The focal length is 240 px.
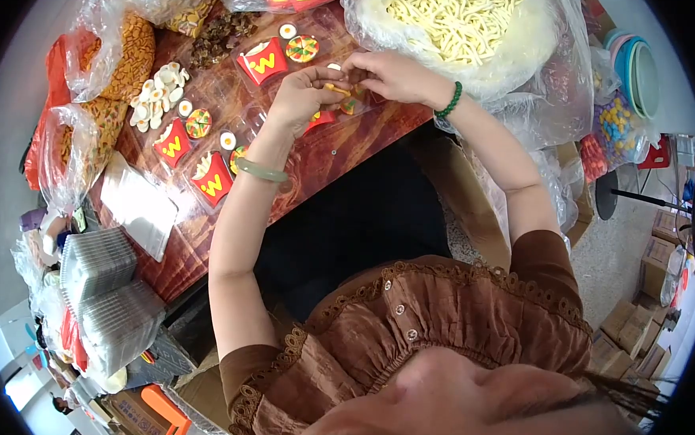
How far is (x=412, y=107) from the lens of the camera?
378mm

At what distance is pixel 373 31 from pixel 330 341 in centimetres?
43.8

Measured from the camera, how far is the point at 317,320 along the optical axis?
10.56 inches

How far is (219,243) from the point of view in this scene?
0.281 metres

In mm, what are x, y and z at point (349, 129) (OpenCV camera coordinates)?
(4, -145, 385)

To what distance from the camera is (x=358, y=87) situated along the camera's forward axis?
33.5 centimetres

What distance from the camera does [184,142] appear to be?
368 mm

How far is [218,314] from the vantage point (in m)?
0.266

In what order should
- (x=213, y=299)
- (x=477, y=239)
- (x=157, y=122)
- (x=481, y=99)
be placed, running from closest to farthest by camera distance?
(x=213, y=299)
(x=481, y=99)
(x=157, y=122)
(x=477, y=239)

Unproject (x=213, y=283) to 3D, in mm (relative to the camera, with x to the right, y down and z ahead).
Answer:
(-183, 90, 288)

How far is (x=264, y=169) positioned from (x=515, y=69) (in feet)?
1.401

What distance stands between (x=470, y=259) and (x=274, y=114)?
1.175 metres

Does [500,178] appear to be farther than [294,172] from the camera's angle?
No

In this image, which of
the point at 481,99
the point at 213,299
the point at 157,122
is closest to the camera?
the point at 213,299

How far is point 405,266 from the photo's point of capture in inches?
10.92

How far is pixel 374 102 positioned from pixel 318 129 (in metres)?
0.103

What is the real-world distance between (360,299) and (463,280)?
0.125 meters

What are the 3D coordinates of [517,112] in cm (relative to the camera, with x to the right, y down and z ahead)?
(33.0, -20.3, 35.2)

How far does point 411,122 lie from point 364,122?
7.9 centimetres

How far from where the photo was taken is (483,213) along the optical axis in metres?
0.622

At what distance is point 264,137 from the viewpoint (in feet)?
0.858

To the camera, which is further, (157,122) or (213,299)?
(157,122)
